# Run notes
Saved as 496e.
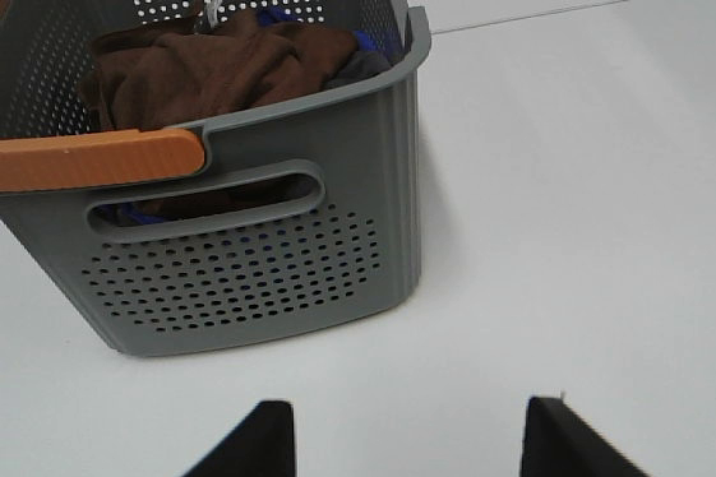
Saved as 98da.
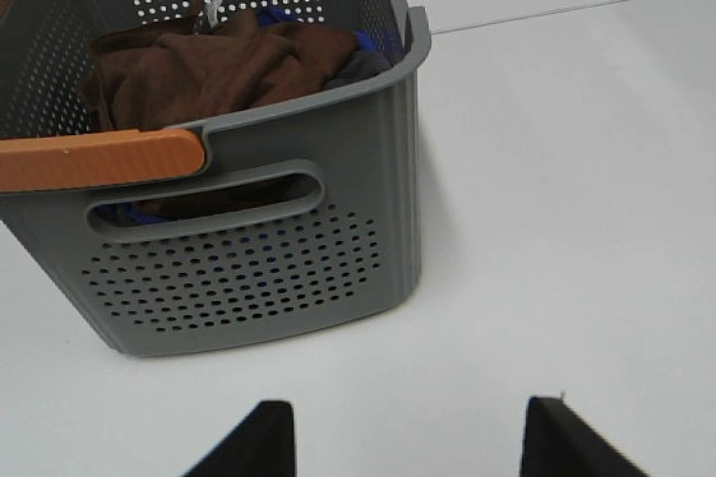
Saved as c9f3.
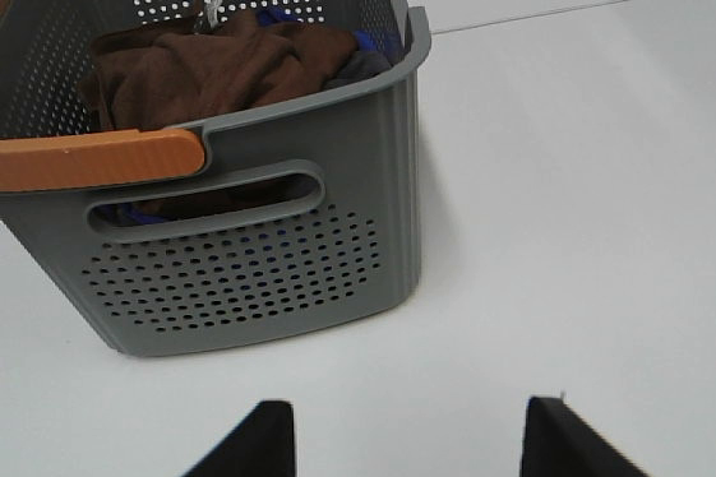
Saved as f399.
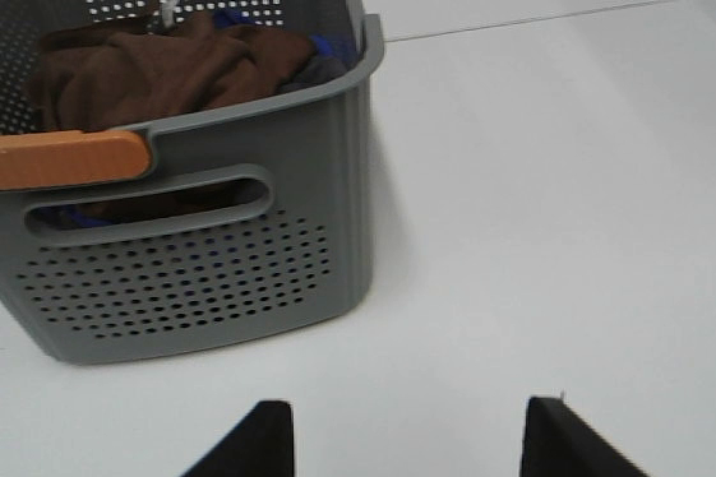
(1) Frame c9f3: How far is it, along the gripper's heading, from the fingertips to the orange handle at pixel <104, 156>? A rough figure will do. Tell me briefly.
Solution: About 19 cm along the axis.
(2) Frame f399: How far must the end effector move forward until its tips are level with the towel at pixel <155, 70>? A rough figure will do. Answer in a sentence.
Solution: I'd say 34 cm.
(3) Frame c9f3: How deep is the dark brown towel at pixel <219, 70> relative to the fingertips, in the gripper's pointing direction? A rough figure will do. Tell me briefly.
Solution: Something like 34 cm.
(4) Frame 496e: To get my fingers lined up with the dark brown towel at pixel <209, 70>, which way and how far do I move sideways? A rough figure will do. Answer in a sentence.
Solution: It's 13 cm to the left.
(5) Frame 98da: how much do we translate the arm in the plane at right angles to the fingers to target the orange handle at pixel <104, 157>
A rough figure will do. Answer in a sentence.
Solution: I'd say 14 cm to the left and 2 cm up.
